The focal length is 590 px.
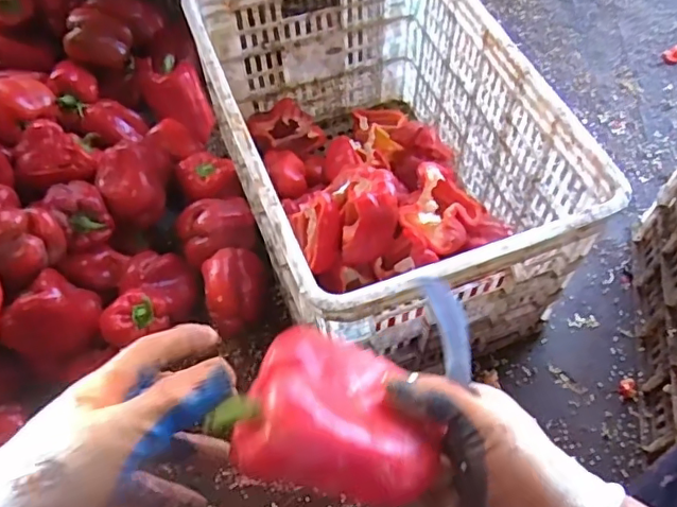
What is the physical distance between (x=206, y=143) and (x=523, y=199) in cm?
51.5

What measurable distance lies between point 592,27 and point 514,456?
948 mm

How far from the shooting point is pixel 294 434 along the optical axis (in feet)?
1.063

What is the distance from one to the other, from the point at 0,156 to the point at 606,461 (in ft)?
2.886

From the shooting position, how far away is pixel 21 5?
3.161 ft

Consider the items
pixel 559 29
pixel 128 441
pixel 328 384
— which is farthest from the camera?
pixel 559 29

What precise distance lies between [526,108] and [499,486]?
47.4 centimetres

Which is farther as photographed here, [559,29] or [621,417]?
[559,29]

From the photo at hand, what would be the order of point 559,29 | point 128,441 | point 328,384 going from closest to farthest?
point 128,441 → point 328,384 → point 559,29

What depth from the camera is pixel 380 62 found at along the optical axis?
94.9 centimetres

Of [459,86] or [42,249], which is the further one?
[459,86]

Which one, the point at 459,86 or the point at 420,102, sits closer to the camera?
the point at 459,86

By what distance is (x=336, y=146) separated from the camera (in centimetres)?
93.1

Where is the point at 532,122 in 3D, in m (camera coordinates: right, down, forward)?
(0.227, -0.152, 0.686)

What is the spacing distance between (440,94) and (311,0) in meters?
0.225

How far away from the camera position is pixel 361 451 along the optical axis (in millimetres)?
333

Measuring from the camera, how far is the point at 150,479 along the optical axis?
362 mm

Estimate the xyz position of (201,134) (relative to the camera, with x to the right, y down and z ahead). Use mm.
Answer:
(-220, -192, 981)

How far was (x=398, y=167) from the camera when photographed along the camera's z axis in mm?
910

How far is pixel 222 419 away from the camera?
359 mm

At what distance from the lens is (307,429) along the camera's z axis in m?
0.326

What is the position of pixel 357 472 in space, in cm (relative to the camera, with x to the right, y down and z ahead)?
(1.1, 12.6, 33.5)

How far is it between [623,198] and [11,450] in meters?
0.542
